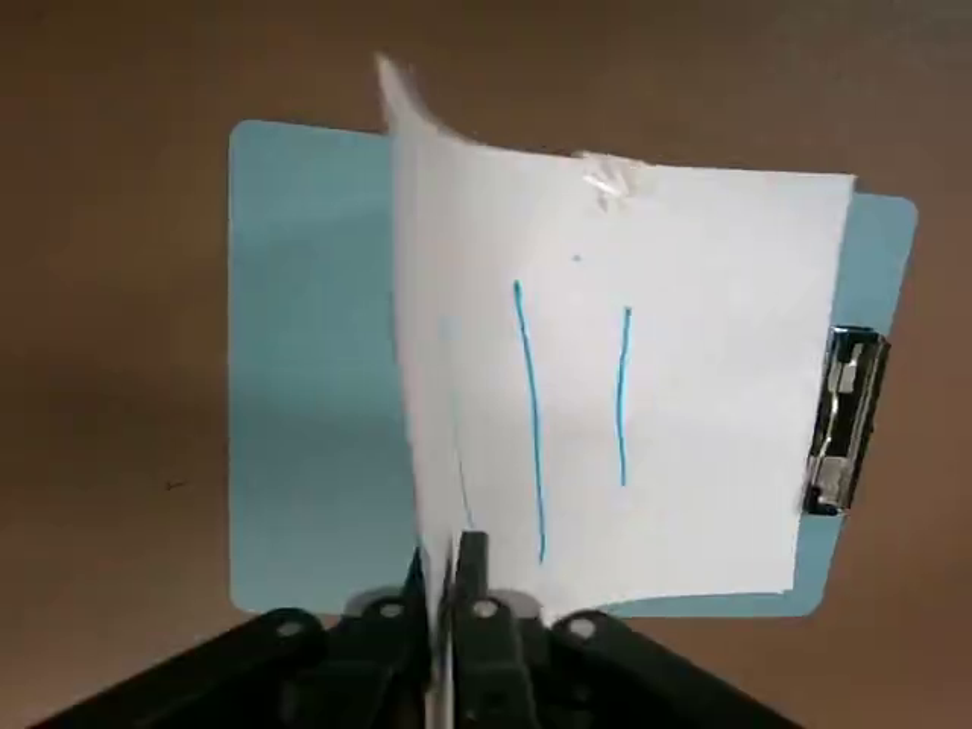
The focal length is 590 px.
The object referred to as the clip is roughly 0.10 metres long.
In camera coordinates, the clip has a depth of 0.30 metres.
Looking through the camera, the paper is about 0.28 metres away.
